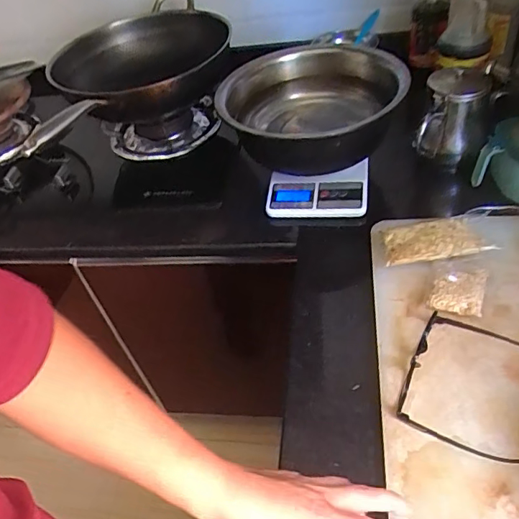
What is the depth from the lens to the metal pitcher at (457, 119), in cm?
73.9
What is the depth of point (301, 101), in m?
0.731
